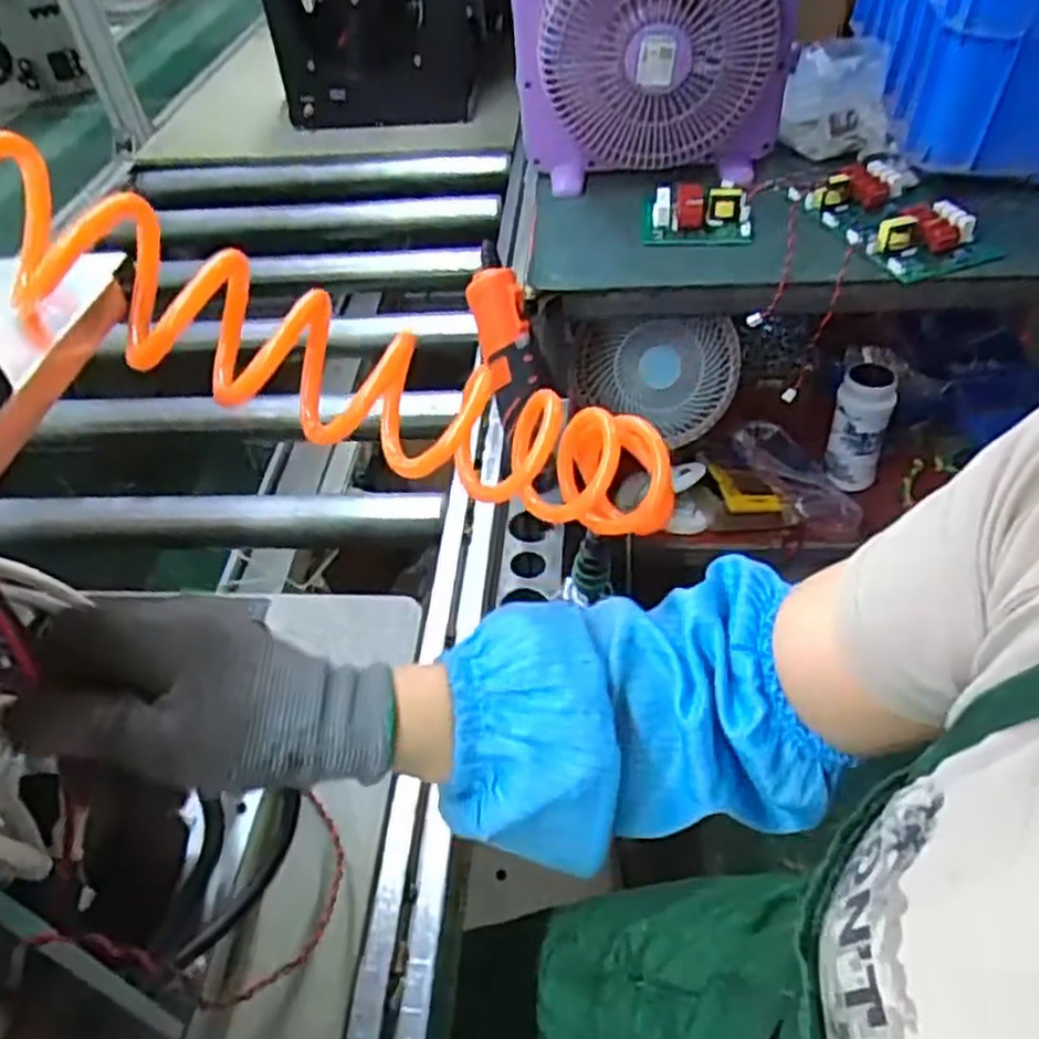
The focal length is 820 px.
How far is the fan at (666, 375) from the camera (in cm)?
99.9
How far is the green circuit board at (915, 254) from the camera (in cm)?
84.7
